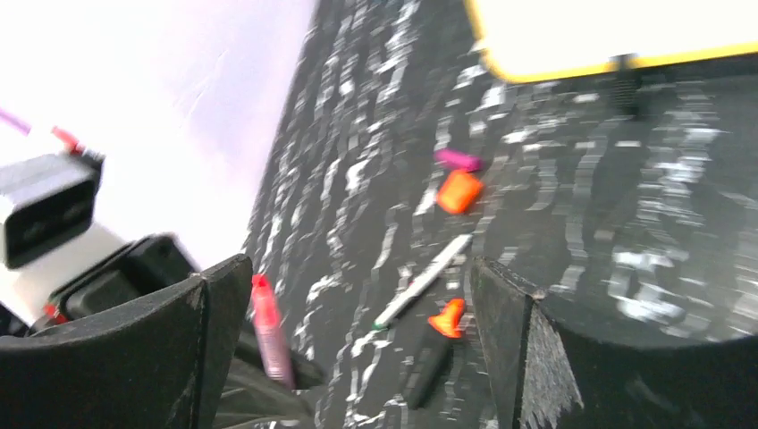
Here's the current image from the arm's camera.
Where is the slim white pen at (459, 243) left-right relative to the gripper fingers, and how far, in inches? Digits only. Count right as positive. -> +3.1
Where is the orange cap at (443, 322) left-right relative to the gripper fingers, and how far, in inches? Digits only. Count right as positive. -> +2.4
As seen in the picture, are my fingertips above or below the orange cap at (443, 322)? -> above
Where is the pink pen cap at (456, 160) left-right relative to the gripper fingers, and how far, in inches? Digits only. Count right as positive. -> +3.2
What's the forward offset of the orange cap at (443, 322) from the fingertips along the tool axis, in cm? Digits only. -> 5.8
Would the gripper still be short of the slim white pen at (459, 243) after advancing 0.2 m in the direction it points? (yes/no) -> no
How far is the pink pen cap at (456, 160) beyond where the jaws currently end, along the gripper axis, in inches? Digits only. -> 7.4
